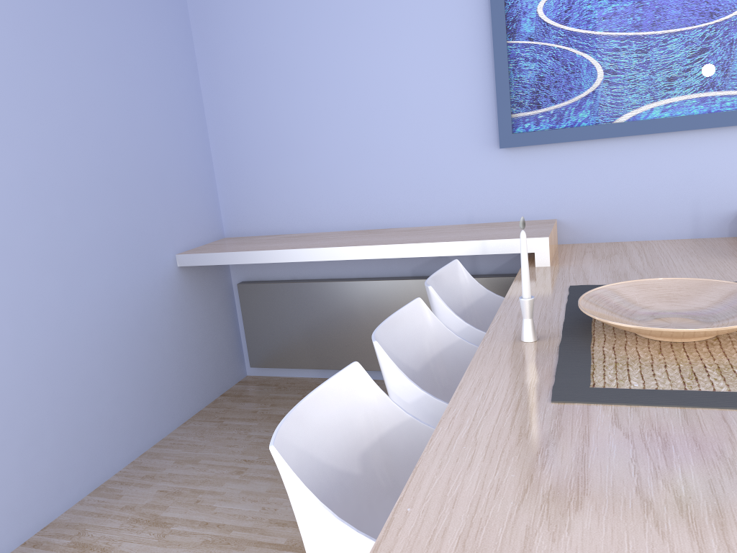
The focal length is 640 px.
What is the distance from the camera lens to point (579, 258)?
2.68 m

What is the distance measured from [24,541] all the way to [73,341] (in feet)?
2.49

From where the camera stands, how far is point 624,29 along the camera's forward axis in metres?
2.66

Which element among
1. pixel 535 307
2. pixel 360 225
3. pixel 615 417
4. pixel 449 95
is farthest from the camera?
pixel 360 225

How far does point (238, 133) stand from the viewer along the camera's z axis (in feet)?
11.3

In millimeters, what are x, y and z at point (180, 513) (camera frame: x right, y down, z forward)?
(-719, 903, 2438)

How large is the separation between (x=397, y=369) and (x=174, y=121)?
7.09ft

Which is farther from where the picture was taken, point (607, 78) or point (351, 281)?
point (351, 281)

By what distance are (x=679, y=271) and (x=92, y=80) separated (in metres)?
2.49

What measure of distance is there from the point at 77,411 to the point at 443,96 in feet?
7.02

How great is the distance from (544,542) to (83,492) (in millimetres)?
2276

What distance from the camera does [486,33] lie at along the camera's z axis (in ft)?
9.54

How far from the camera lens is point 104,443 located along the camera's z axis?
2.75 m

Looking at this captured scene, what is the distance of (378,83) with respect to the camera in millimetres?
3130

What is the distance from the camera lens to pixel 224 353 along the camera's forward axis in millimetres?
3609

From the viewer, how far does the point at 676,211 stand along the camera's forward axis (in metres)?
2.82

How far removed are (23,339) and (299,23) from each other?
195 centimetres

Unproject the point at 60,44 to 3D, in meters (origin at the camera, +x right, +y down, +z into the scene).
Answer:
(-1.25, -0.94, 2.58)

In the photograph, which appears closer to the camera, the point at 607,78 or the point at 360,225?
the point at 607,78

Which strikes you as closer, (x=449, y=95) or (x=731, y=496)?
(x=731, y=496)

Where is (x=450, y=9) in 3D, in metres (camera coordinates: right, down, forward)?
(0.38, -1.23, 2.94)

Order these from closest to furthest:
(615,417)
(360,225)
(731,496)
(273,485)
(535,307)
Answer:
(731,496), (615,417), (535,307), (273,485), (360,225)

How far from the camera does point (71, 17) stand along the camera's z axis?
2.64m
